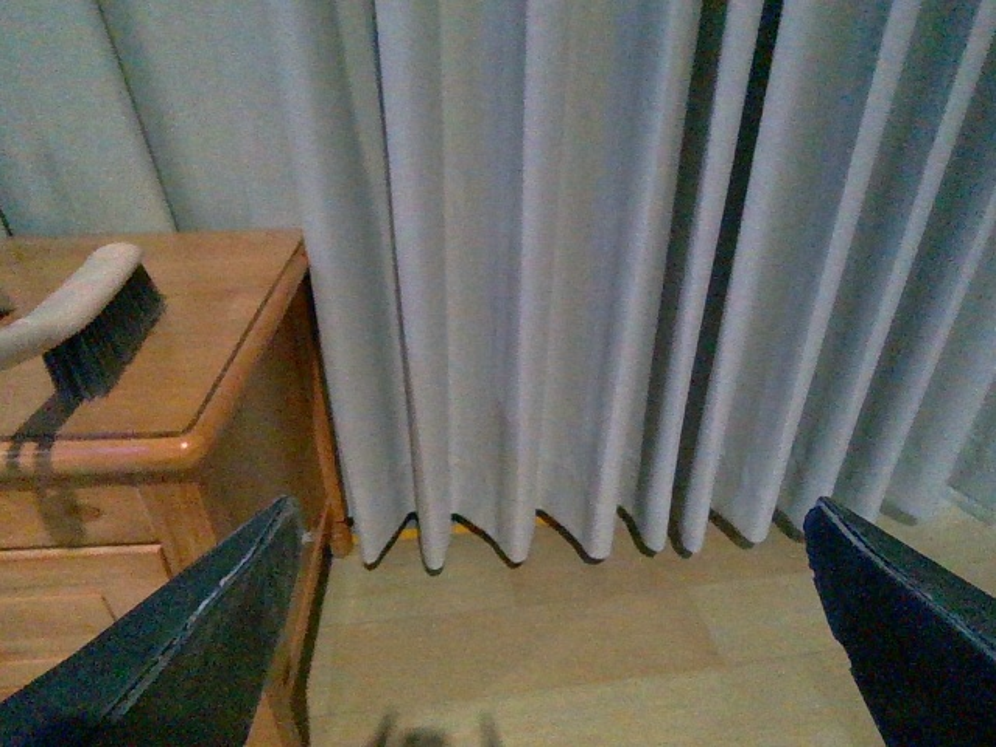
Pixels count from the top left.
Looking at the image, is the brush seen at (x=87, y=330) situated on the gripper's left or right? left
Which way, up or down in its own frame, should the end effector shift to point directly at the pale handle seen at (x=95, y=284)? down
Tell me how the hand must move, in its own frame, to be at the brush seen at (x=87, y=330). left by 11.4in; down by 4.4in; forward by 12.0in
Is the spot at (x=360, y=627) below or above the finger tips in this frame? below
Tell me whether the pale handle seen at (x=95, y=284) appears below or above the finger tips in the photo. above
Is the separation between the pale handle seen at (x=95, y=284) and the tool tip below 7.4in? no
